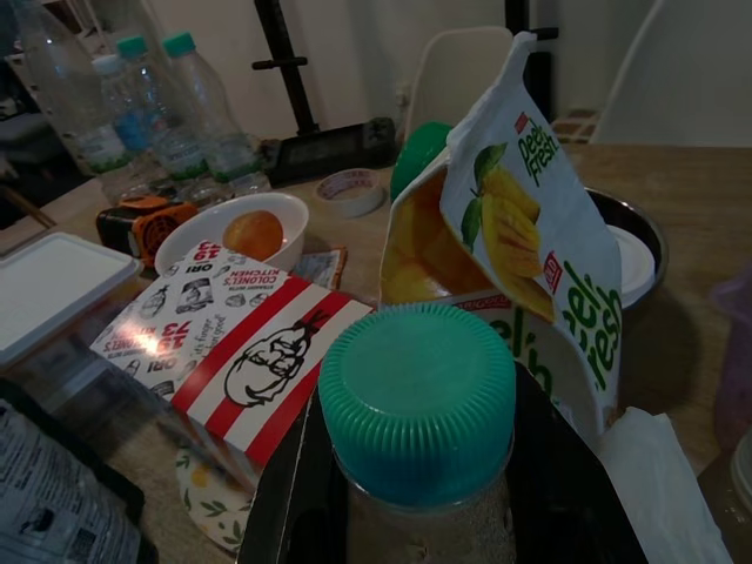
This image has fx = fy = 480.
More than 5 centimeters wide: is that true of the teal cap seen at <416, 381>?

No

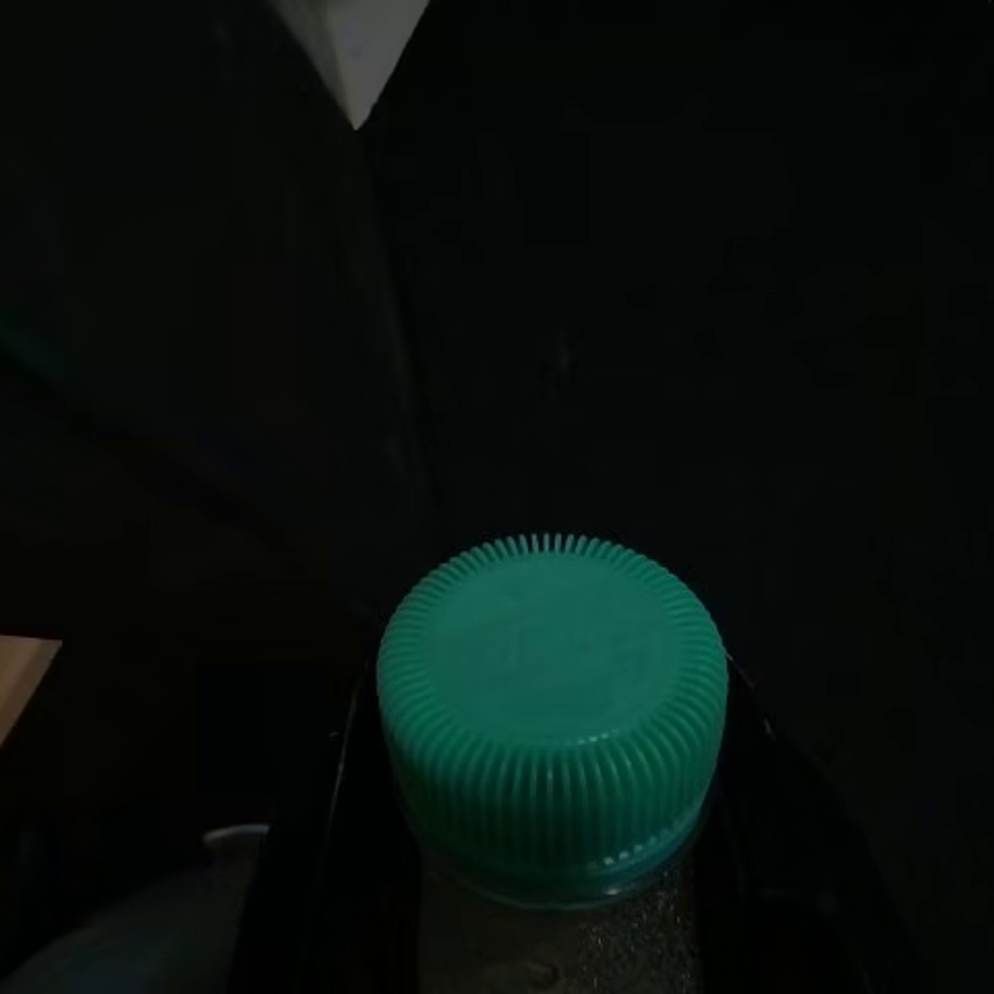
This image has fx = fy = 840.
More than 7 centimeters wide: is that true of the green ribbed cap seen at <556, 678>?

No

